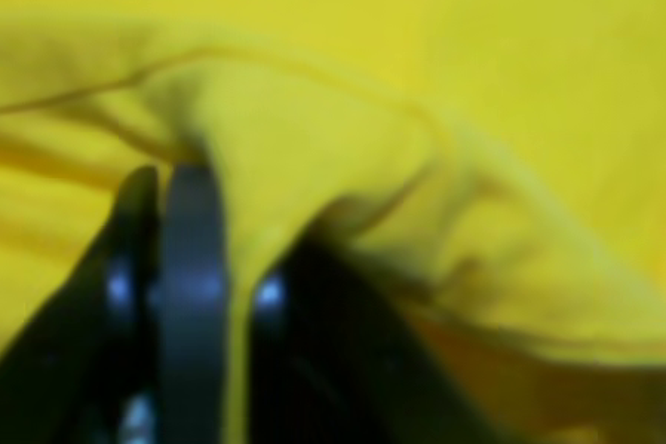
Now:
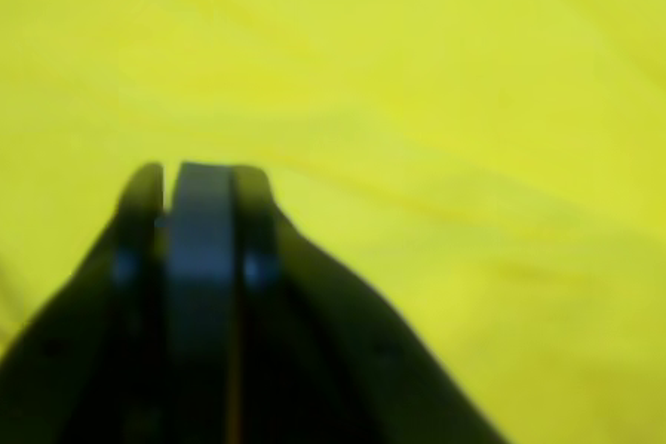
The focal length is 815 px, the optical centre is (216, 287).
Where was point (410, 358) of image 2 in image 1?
on the gripper
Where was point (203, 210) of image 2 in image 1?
on the gripper
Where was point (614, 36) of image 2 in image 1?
out of view
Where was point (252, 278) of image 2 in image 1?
on the gripper
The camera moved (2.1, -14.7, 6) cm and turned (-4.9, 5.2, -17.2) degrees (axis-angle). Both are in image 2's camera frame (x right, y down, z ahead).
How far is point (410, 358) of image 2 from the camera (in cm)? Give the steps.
Match in image 1: it moves with the camera, so can't triangulate
Depth ~ 8.2 cm
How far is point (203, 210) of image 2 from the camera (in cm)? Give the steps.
Match in image 1: it moves with the camera, so can't triangulate
Depth ~ 9.8 cm
